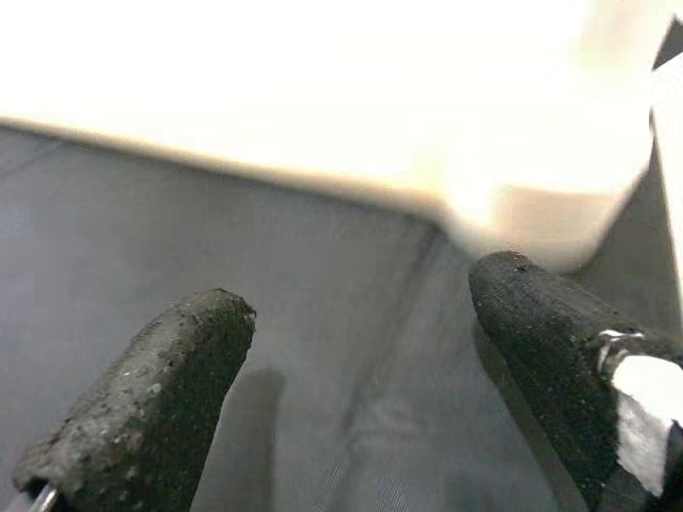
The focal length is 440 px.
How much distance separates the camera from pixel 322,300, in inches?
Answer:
5.9
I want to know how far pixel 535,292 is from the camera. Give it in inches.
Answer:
3.1
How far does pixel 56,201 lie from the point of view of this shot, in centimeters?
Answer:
19.6
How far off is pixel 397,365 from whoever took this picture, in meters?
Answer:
0.132
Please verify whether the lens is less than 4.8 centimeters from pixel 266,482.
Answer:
No
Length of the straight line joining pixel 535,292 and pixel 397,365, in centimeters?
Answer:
6.1
